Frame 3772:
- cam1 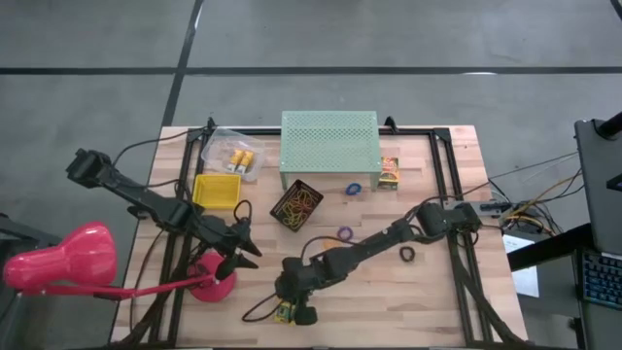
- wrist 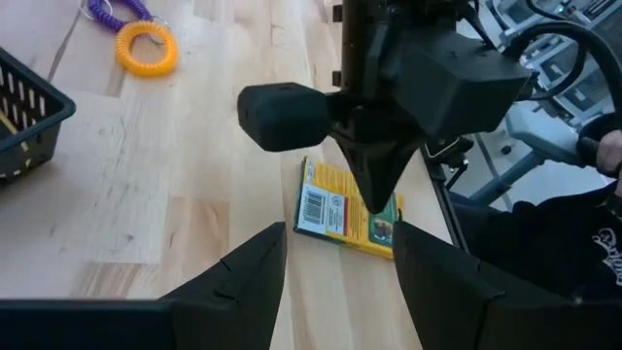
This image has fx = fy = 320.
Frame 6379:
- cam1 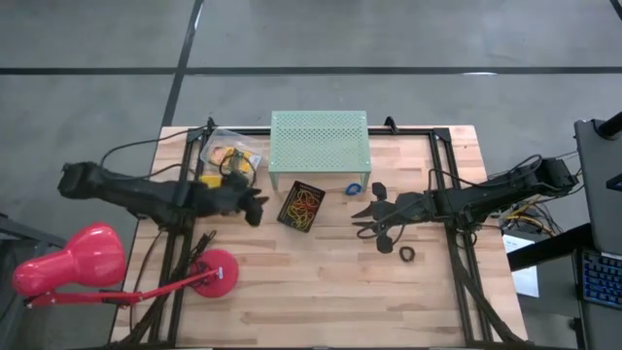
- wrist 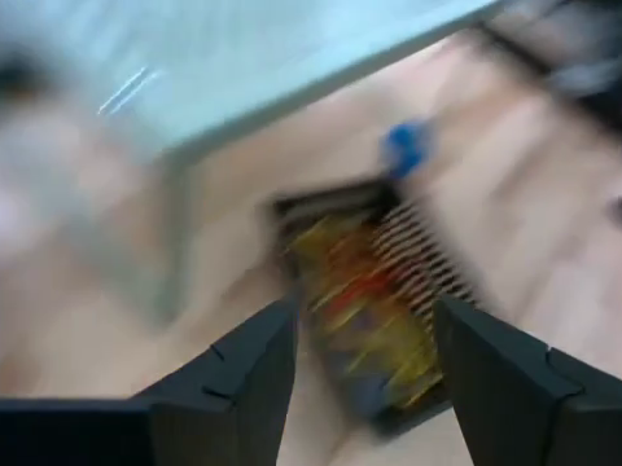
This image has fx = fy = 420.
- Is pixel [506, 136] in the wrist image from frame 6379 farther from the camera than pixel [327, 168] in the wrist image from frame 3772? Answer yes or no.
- Yes
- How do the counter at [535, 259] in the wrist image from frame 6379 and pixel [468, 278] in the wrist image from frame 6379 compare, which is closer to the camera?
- Pixel [468, 278] in the wrist image from frame 6379
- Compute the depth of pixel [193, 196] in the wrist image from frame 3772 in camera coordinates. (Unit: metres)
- About 0.231 metres
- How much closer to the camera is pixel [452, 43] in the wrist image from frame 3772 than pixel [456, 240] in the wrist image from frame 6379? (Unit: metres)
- 0.202 metres
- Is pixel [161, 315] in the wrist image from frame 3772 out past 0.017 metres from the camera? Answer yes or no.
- Yes
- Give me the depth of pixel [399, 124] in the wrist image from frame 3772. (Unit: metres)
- About 0.202 metres
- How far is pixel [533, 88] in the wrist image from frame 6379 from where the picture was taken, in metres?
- About 0.553 metres
